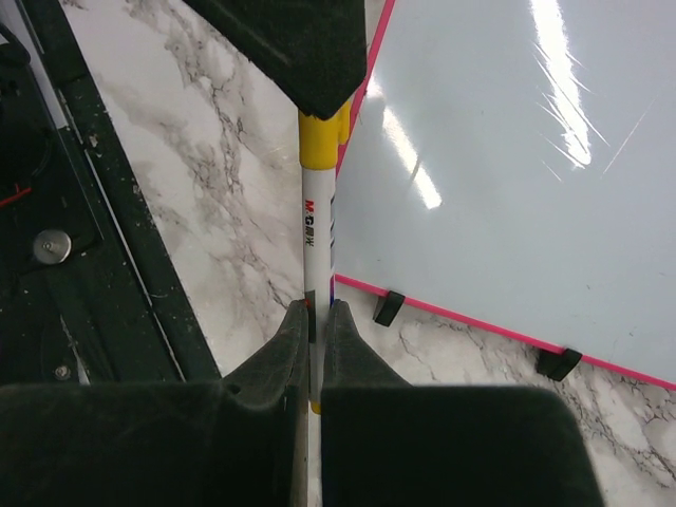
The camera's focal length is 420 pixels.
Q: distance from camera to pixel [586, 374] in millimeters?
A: 363 mm
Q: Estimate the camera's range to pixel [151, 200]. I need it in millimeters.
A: 354 mm
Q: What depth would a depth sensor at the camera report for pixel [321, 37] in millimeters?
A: 74 mm
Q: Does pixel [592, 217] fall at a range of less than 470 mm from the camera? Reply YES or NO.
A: YES
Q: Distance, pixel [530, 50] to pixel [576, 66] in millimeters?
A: 32 mm
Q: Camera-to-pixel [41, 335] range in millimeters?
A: 325 mm
